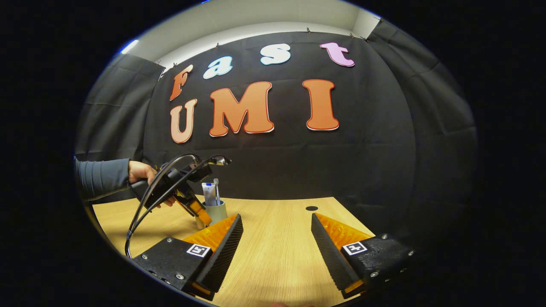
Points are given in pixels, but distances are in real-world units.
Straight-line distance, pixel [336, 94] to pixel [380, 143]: 34.6 cm.
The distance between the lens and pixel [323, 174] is 60.2 cm.
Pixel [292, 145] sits 60.9 cm from the camera.
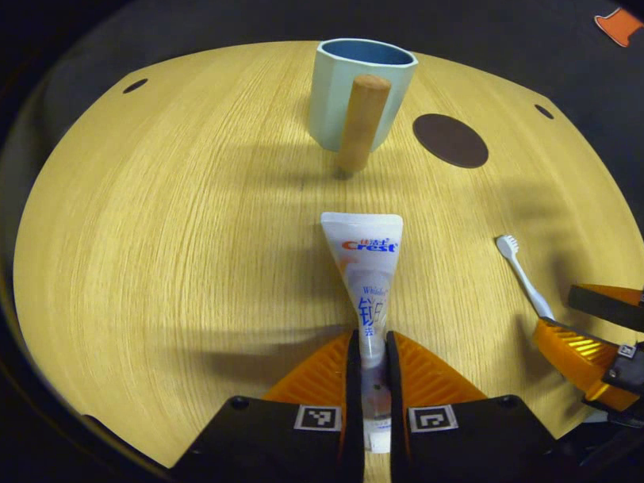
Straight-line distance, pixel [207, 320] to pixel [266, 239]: 7.5 cm.
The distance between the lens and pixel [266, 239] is 17.4 cm.
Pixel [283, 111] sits 23.7 cm from the camera.
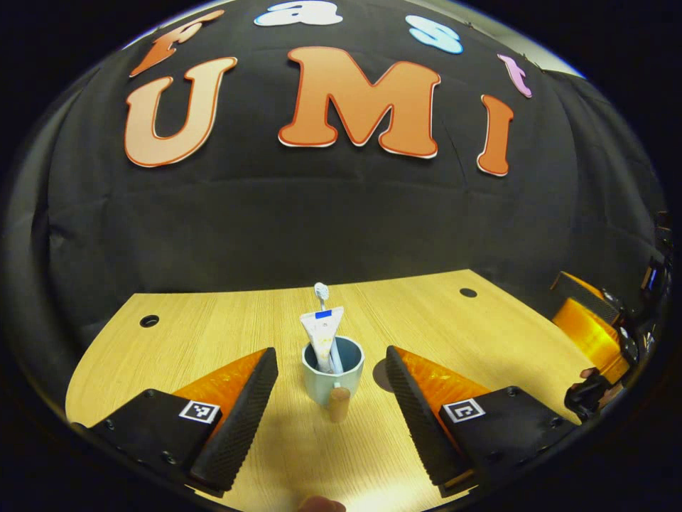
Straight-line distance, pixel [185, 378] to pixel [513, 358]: 64.6 cm.
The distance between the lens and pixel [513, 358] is 33.5 cm.
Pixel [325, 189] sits 49.3 cm from the camera.
